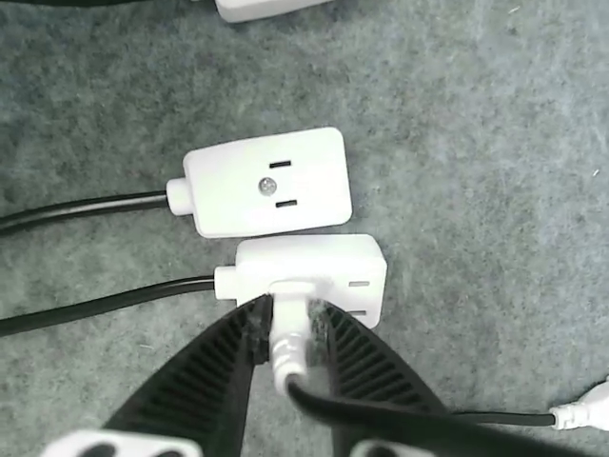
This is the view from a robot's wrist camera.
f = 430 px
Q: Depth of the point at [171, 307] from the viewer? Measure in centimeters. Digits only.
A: 14.2
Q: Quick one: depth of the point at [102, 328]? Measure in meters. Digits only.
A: 0.141
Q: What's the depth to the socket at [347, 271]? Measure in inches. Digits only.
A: 5.4
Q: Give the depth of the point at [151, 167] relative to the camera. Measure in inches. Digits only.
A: 5.1
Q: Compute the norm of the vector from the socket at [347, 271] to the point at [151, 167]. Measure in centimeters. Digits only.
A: 6.8
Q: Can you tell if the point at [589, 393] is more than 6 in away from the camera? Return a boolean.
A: True
